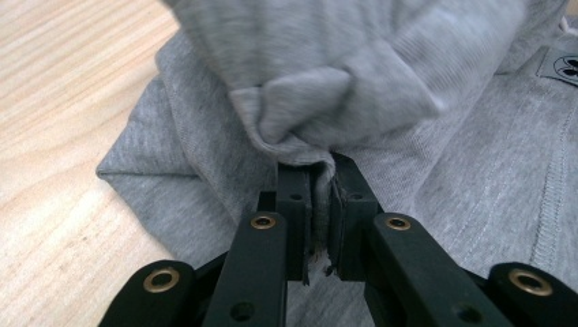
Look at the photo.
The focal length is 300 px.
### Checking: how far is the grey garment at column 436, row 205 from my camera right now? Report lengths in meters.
0.105 meters

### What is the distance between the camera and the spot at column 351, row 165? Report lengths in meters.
0.091 meters

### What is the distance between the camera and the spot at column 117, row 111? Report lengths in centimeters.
13.0 centimeters

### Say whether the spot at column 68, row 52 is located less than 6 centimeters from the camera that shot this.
nope

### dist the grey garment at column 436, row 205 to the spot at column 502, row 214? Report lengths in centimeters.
2.3 centimeters

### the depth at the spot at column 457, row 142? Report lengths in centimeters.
12.1 centimeters

